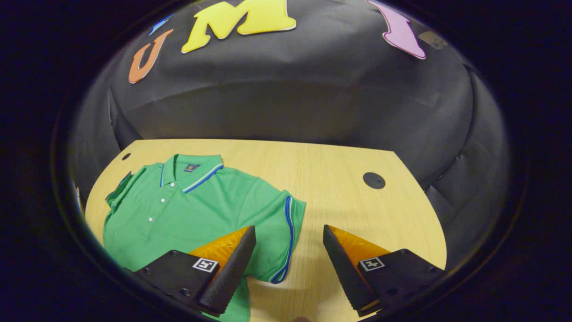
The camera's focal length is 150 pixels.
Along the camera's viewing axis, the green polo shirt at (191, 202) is 21.2 cm out.
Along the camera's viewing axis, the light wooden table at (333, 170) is 30.0 cm out.
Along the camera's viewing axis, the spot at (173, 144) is 41.2 cm out.
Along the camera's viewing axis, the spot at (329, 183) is 26.6 cm out.
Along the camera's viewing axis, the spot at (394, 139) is 35.2 cm out.
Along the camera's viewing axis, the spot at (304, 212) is 21.1 cm out.
